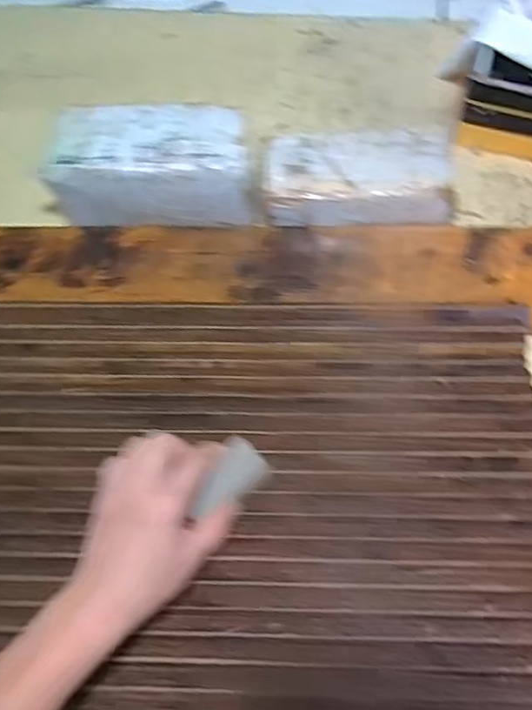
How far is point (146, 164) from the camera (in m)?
0.560
